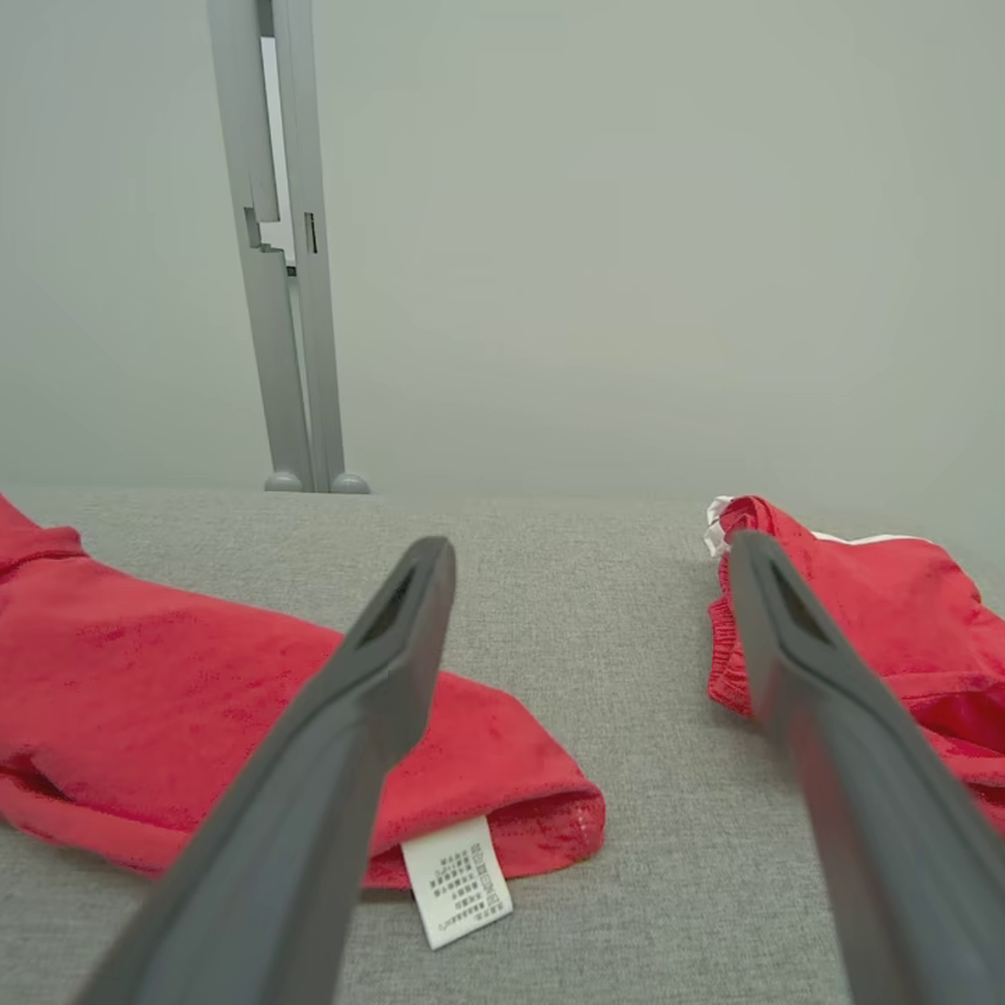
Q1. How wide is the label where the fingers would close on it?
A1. 2.6 cm.

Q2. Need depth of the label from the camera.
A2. 20.6 cm.

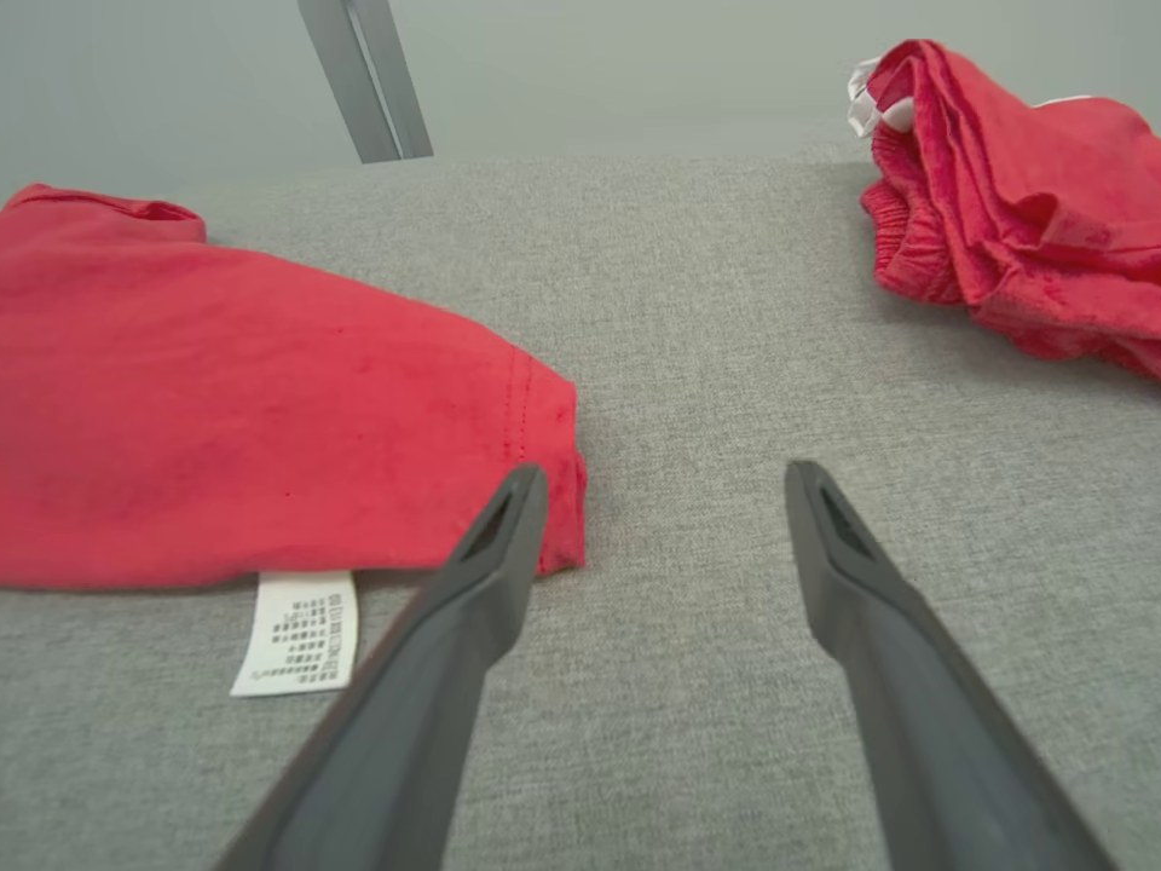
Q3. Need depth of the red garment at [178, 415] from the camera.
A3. 15.5 cm.

